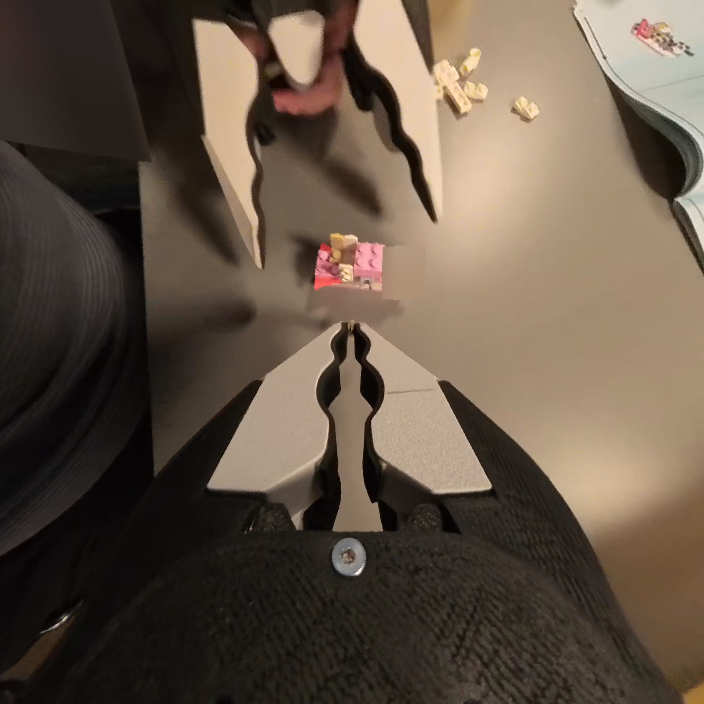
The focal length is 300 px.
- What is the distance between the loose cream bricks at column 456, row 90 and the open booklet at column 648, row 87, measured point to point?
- Close to 13.1 cm.
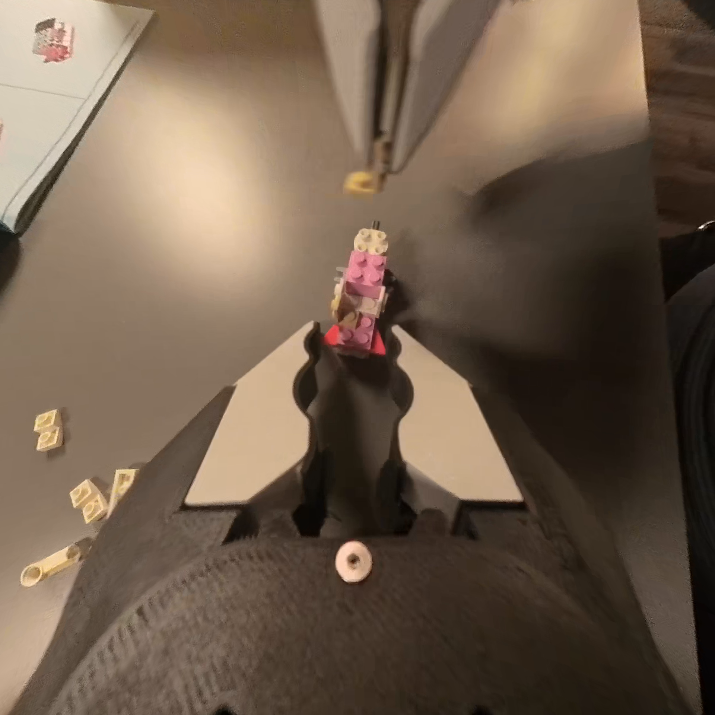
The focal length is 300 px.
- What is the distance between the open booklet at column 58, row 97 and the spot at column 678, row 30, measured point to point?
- Close to 228.3 cm.
